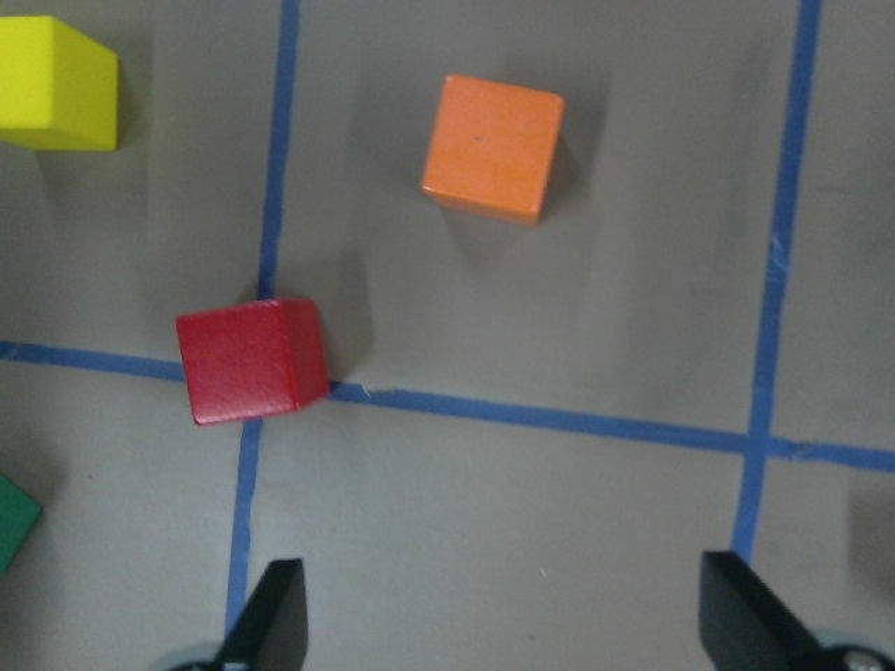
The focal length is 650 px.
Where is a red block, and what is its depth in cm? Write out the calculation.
Position in the image: (253, 355)
Opposite edges: (184, 373), (322, 347)
Size in the image = sqrt((322 - 184)^2 + (373 - 347)^2) = 140 px
Real size ≈ 6.4 cm
Distance = focal length * real size / size in the image = 650 * 6.4 / 140 = 29.7 cm
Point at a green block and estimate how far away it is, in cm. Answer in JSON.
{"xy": [20, 510], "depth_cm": 33.9}
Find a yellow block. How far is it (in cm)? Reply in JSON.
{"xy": [58, 73], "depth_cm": 28.6}
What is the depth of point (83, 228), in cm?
33.7
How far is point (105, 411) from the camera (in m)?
0.342
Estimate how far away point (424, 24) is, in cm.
31.1
